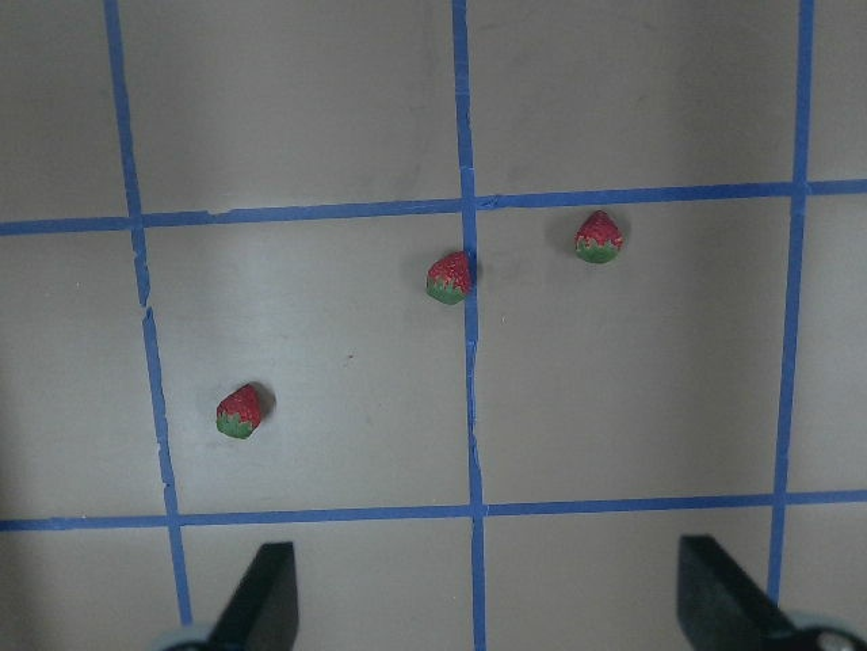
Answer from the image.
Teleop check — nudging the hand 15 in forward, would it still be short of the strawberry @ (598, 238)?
no
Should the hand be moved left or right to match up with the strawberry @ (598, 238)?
Pretty sure it's right.
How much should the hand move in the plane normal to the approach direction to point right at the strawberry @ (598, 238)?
Move the gripper 3.8 in right and 3.5 in up.
